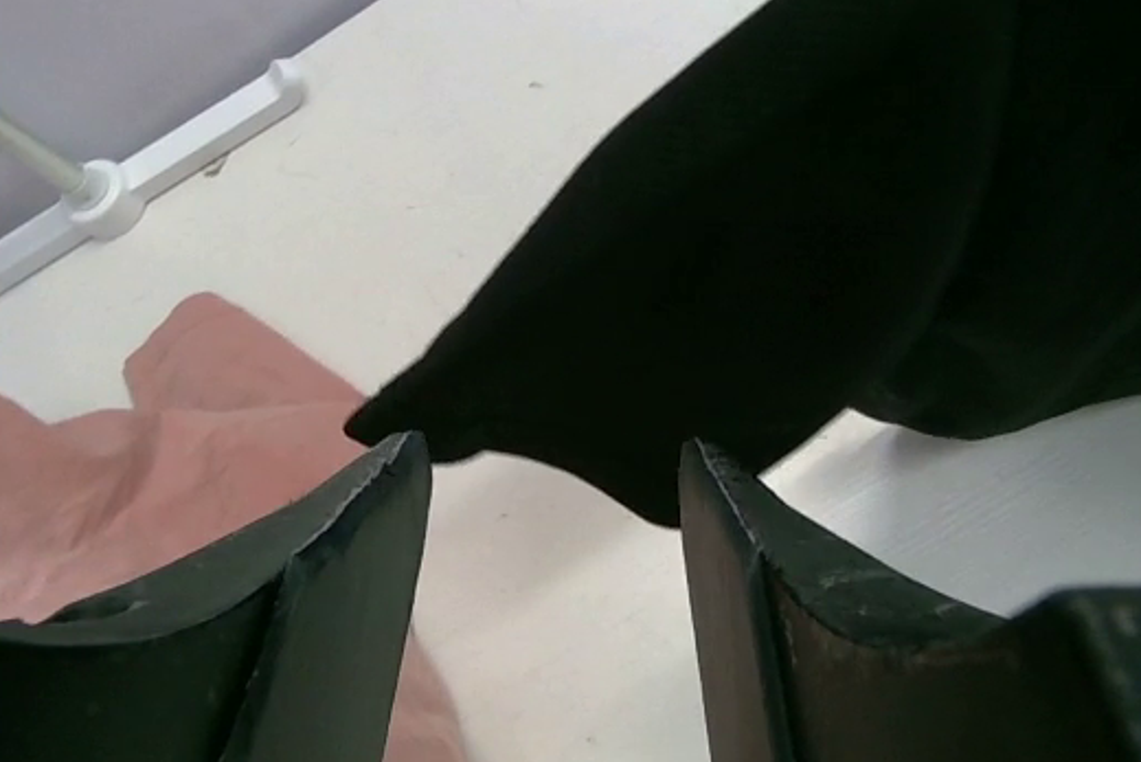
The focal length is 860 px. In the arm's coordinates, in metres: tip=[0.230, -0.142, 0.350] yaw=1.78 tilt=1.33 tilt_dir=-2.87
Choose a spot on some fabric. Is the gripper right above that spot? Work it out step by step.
Fabric: at (25, 517)
Spot straight below the gripper: (728, 655)
Error right in the picture ≈ -0.322 m
Error up in the picture ≈ 0.054 m
Picture right, in the arm's axes = (cos(yaw), sin(yaw)) = (cos(1.78), sin(1.78)) = (-0.208, 0.978)
Picture up, in the arm's axes = (-sin(yaw), cos(yaw)) = (-0.978, -0.208)
Move = error right × picture right + error up × picture up = -0.322 × (-0.208, 0.978) + 0.054 × (-0.978, -0.208) = (0.014, -0.326) m
New position = tip + move = (0.230, -0.142) + (0.014, -0.326) = (0.244, -0.468) m
Distance to move = √(0.014² + (-0.326)²) = 0.326 m
Lined up (within 0.02 m)? 0.326 ≥ 0.02, so no
